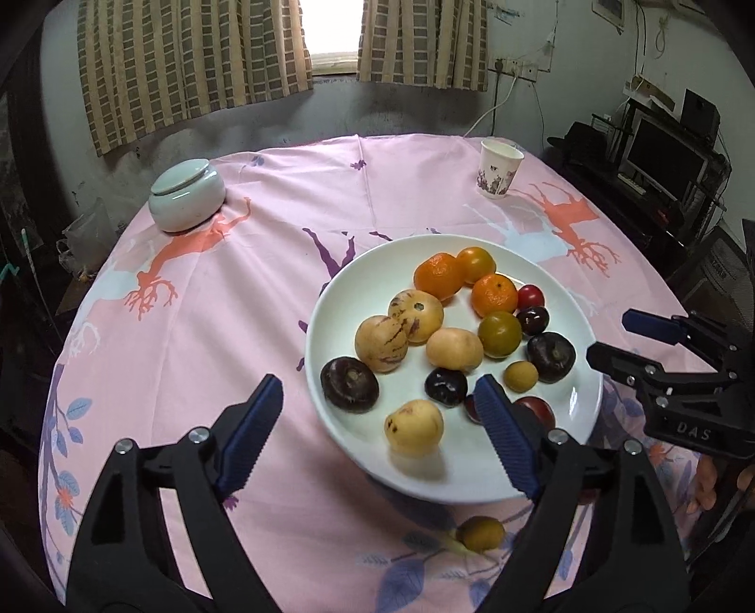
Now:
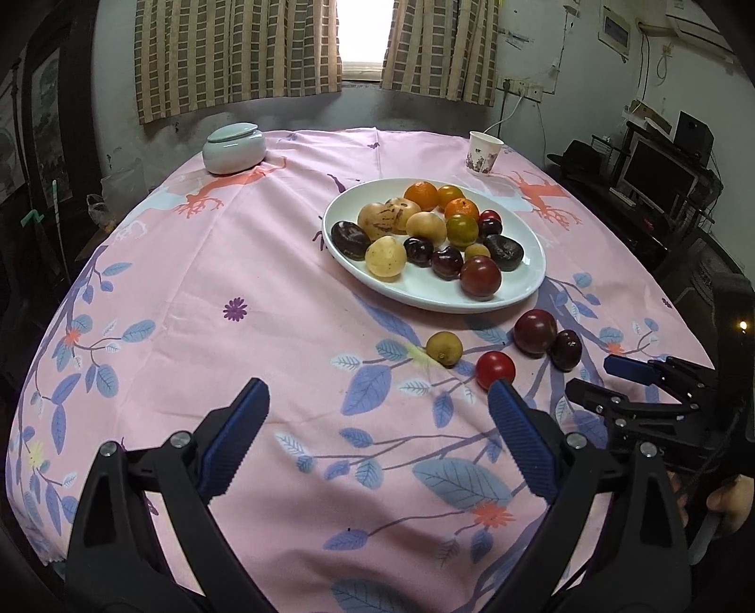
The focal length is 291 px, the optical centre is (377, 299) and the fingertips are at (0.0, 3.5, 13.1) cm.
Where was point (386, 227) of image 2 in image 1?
[398, 359]
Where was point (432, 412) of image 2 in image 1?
[469, 592]
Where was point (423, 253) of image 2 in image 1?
[453, 397]
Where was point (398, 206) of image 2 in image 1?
[412, 312]
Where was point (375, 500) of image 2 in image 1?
out of view
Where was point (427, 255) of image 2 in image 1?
[459, 399]
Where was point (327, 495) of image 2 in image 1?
out of view
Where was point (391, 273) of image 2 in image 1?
[421, 452]
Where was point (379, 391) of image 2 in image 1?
[412, 586]
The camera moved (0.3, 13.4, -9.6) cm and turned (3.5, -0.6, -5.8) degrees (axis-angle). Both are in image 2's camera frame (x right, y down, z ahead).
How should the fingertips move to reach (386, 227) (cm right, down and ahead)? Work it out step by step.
In image 1: (398, 359)
Lens distortion: small
Without the rotation = (398, 359) rotated by (-3.5, 0.6, 5.8) degrees = (394, 380)
Shift in y = 380 - 227 = 153 px
Pixels from centre = 380 - 299 = 81 px
Depth = (focal length * move down - pixels from centre * move ahead) / shift = (291 * 13.4 - 81 * (-9.6)) / 153 = (3899.4 - (-777.6)) / 153 = 4677 / 153 = 30.6 cm
Right of the camera = (x - centre x) * depth / focal length = (386 - 377) * 30.6 / 291 = 0.9 cm
Down from the camera = (y - centre y) * depth / focal length = (227 - 299) * 30.6 / 291 = -7.6 cm
Offset = (right, down, depth) - fingertips = (0.9, -7.6, 30.6) - (0.0, 3.5, 13.1) = (0.9, -11.1, 17.5) cm
Would closing now pinch that exact spot? no
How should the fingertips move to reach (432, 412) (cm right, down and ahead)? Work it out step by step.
In image 1: (469, 592)
Lens distortion: too large to triangulate
Depth by eye ≈ 19.4 cm
Right of the camera ≈ 3.9 cm
Down from the camera ≈ 8.1 cm
Offset = (right, down, depth) - fingertips = (3.9, 8.1, 19.4) - (0.0, 3.5, 13.1) = (3.9, 4.6, 6.3) cm
Would closing now pinch that exact spot? no
